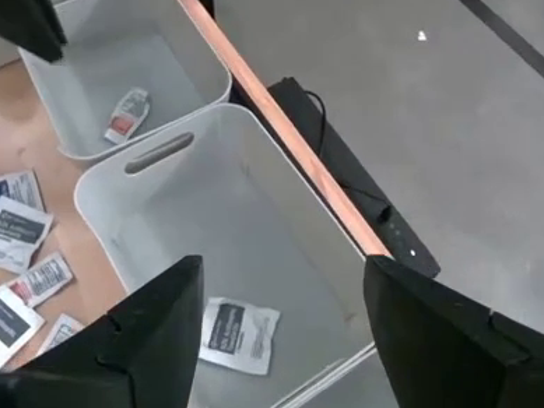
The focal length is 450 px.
what is distance of pixel x=378, y=129 to the camera About 145.1 centimetres from the camera.
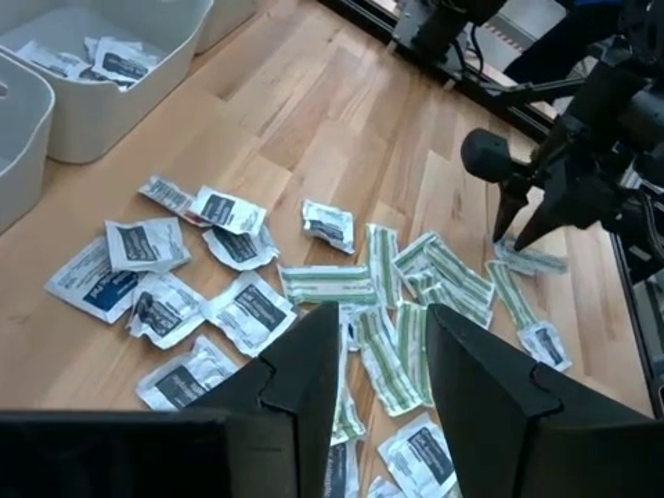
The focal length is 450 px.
what is distance of pixel x=382, y=306 to the camera About 37.7 centimetres from the camera.
